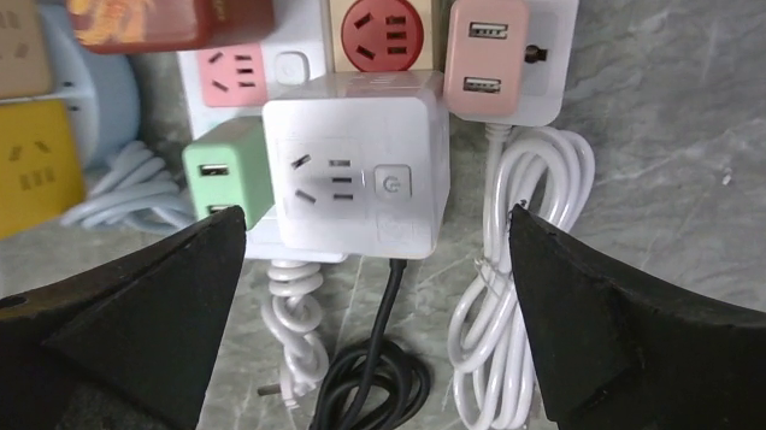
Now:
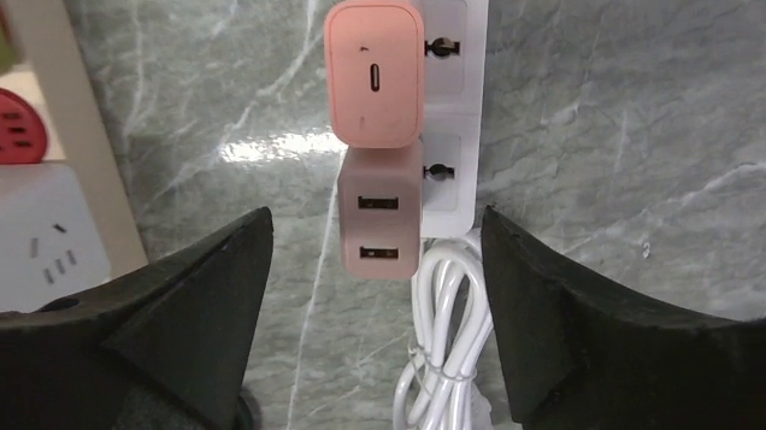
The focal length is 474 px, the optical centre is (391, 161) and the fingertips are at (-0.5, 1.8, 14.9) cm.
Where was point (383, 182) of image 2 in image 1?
[495, 9]
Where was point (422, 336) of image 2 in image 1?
[490, 247]
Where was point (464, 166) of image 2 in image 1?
[557, 50]
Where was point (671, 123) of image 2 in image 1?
[762, 36]
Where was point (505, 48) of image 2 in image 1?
out of view
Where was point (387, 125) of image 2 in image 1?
out of view
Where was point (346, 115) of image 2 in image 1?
out of view
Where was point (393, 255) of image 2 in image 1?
[495, 89]
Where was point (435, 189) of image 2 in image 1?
[526, 72]
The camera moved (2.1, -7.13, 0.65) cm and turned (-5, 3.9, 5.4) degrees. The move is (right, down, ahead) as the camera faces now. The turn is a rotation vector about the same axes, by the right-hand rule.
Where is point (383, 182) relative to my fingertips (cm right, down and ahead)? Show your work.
In image 1: (495, 9)
Lens distortion: small
Corrected for the turn = (495, 9) rotated by (5, -3.9, -5.4) degrees = (448, -44)
Disparity in y = -44 - 182 = -226 px
Pixels from centre = -44 - 161 = -205 px
Depth = (focal length × move down - pixels from centre × move ahead) / disparity = (474 × (-7.13) - (-205) × 0.65) / (-226) = (-3379.62 - (-133.25)) / (-226) = -3246.37 / (-226) = 14.4 cm
Right of the camera = (x - centre x) × depth / focal length = (383 - 391) × 14.4 / 474 = -0.2 cm
Down from the camera = (y - centre y) × depth / focal length = (182 - 161) × 14.4 / 474 = 0.6 cm
From the fingertips = (right, down, depth) - fingertips = (-0.2, 0.6, 14.4) - (-0.5, 1.8, 14.9) = (0.3, -1.2, -0.5) cm
Is that point where the fingertips would close? maybe
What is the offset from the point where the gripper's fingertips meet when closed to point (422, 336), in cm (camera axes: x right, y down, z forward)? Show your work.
In image 1: (490, 247)
Lens distortion: small
Corrected for the turn = (490, 247) rotated by (5, -3.9, -5.4) degrees = (461, 196)
Disparity in y = 196 - 336 = -140 px
Pixels from centre = 196 - 161 = 35 px
Depth = (focal length × move down - pixels from centre × move ahead) / disparity = (474 × (-7.13) - 35 × 0.65) / (-140) = (-3379.62 - 22.75) / (-140) = -3402.37 / (-140) = 24.3 cm
Right of the camera = (x - centre x) × depth / focal length = (422 - 391) × 24.3 / 474 = 1.6 cm
Down from the camera = (y - centre y) × depth / focal length = (336 - 161) × 24.3 / 474 = 9.0 cm
From the fingertips = (right, down, depth) - fingertips = (1.6, 9.0, 24.3) - (-0.5, 1.8, 14.9) = (2.1, 7.2, 9.4) cm
Is that point where the fingertips would close? no
